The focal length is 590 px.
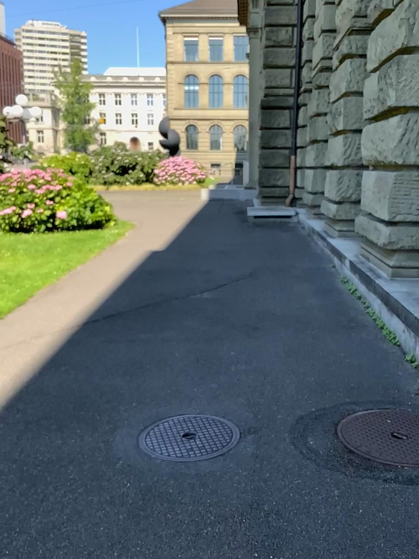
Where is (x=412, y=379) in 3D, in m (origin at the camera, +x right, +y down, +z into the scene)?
(1.33, 0.65, 3.87)

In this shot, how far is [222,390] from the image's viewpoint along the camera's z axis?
379 centimetres

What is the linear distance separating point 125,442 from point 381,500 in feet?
4.33

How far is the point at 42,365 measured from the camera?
4.27 metres

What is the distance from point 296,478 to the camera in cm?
274

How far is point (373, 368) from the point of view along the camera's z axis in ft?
13.4

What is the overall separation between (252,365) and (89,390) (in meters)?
1.12

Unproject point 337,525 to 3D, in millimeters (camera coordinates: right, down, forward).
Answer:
(515, 984, 2394)

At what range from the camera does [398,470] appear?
9.14ft

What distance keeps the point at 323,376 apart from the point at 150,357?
4.18ft

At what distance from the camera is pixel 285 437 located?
10.3 feet

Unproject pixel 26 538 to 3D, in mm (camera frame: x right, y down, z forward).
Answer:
(-718, 1018, 2389)

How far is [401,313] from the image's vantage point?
4.43 metres

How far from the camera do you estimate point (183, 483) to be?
9.00ft

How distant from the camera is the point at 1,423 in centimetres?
340
